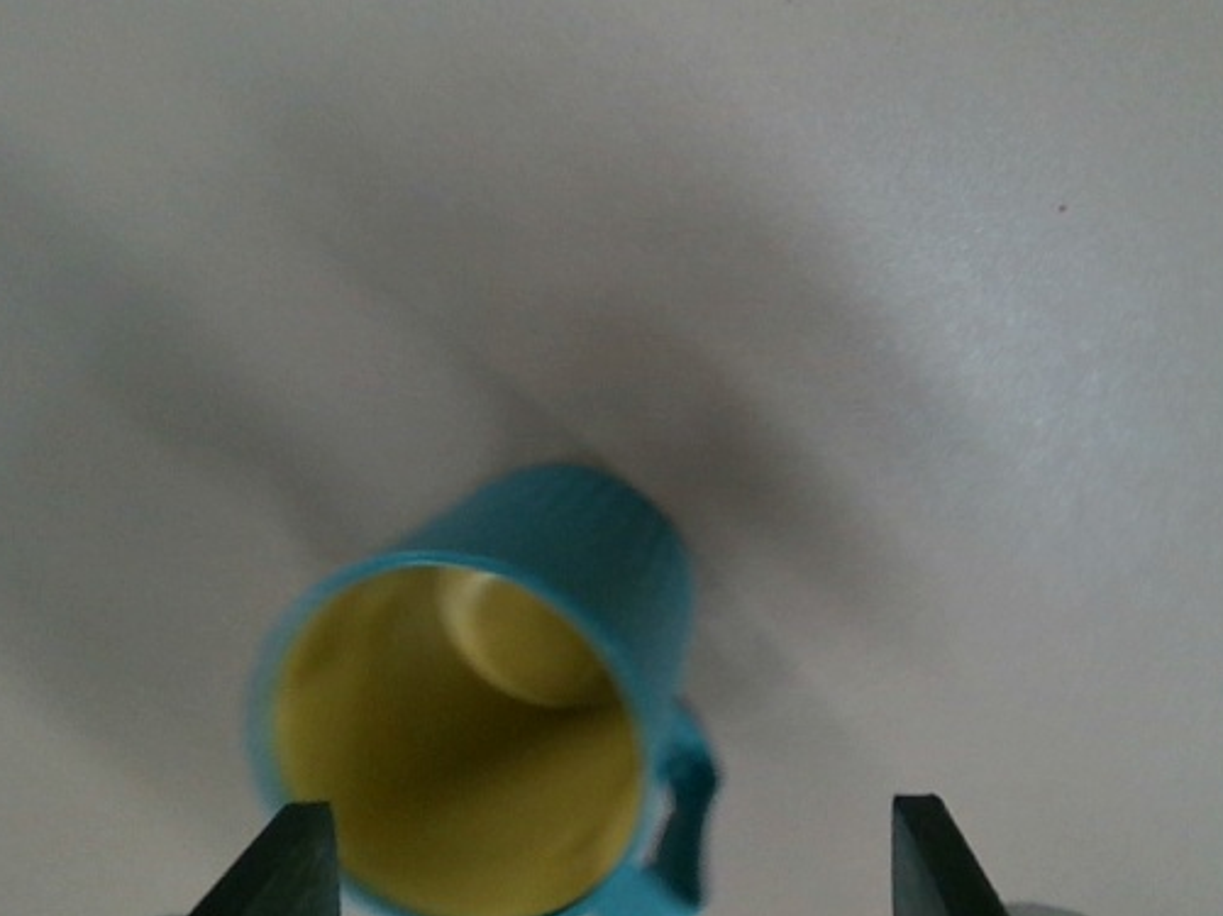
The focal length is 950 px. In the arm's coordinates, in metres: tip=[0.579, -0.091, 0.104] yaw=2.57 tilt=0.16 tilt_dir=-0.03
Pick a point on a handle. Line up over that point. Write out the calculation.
Handle: at (652, 900)
Going straight down, the gripper lands at: (645, 726)
Error right in the image ≈ -0.001 m
Error up in the image ≈ -0.052 m
Image right, in the arm's axes = (cos(yaw), sin(yaw)) = (cos(2.57), sin(2.57)) = (-0.841, 0.541)
Image up, in the arm's axes = (-sin(yaw), cos(yaw)) = (-0.541, -0.841)
Move = error right * image right + error up * image up = -0.001 * (-0.841, 0.541) + (-0.052) * (-0.541, -0.841) = (0.029, 0.043) m
New position = tip + move = (0.579, -0.091) + (0.029, 0.043) = (0.608, -0.048) m
Distance to move = sqrt(0.029^2 + 0.043^2) = 0.052 m
Lined up to begin with (within 0.02 m)? 0.052 >= 0.02, so no
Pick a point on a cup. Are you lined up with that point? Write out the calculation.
Cup: at (467, 687)
Going straight down, the gripper lands at: (645, 726)
Error right in the image ≈ -0.060 m
Error up in the image ≈ -0.021 m, ignoring height (the point only appears above the landing spot because of the viewpoint)
Image right, in the arm's axes = (cos(yaw), sin(yaw)) = (cos(2.57), sin(2.57)) = (-0.841, 0.541)
Image up, in the arm's axes = (-sin(yaw), cos(yaw)) = (-0.541, -0.841)
Move = error right * image right + error up * image up = -0.060 * (-0.841, 0.541) + (-0.021) * (-0.541, -0.841) = (0.062, -0.015) m
New position = tip + move = (0.579, -0.091) + (0.062, -0.015) = (0.641, -0.106) m
Distance to move = sqrt(0.062^2 + (-0.015)^2) = 0.064 m
Lined up (within 0.02 m)? 0.064 >= 0.02, so no
